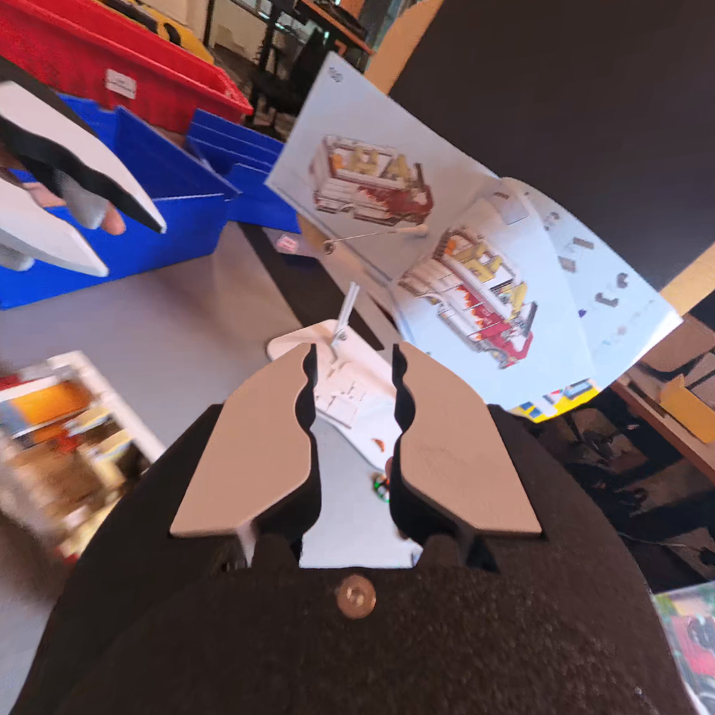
Operator: Pixel [83, 438] — depth in mm? Roughly is fine. Leave out the unit.
Robot: 221
Operator: distance between pixel [83, 438] and pixel [682, 645] in mm? Roughly is fine. Leave out the unit.
Robot: 565
Operator: is pixel [296, 250] behind pixel [668, 63] depth-wise
Yes or no?
Robot: yes
Operator: Is pixel [510, 279] nearer to the point the photo was taken from than pixel [682, 645]? Yes or no?
Robot: yes
